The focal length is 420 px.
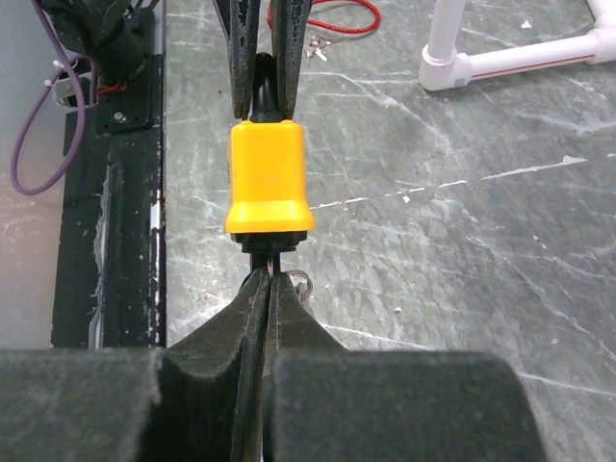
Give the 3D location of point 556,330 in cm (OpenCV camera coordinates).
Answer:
(21.3, 8.5, 36.7)

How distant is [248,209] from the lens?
0.125 meters

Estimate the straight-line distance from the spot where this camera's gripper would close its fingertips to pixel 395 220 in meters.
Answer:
0.290

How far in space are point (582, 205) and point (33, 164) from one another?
23.99 inches

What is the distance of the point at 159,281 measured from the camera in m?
0.426

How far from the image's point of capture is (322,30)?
1.705 feet

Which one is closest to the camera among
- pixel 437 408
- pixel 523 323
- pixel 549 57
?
pixel 437 408

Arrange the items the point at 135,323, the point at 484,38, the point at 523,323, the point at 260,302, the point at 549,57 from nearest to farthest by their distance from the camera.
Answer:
the point at 260,302, the point at 523,323, the point at 135,323, the point at 549,57, the point at 484,38

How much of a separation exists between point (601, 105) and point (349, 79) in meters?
0.260

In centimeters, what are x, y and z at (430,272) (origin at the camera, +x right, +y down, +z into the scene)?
(11.4, 3.9, 39.7)

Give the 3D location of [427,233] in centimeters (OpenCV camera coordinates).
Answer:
(11.6, 0.2, 41.1)

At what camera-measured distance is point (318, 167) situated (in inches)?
17.76

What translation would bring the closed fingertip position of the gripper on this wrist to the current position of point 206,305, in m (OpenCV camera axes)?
(-0.088, 0.056, 0.262)

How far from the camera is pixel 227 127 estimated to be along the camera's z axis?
485 mm

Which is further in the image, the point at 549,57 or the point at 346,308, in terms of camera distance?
the point at 549,57

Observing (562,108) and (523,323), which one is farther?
(562,108)

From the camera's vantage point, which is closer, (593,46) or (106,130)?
(593,46)

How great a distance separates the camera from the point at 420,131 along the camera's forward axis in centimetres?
45.2

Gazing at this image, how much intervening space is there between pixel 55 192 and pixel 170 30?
0.870ft

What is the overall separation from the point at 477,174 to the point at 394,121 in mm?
104

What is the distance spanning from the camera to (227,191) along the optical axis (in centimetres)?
45.5

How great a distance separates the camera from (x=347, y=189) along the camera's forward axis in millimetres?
438

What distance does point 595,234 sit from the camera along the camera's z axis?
15.45 inches

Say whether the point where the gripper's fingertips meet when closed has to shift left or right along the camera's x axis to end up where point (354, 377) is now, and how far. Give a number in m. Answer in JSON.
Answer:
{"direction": "right", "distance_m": 0.017}

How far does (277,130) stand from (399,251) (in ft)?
0.989

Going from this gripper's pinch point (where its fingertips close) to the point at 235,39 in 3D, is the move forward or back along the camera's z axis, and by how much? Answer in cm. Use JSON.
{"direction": "back", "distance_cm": 2.8}

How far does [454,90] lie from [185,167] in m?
0.313
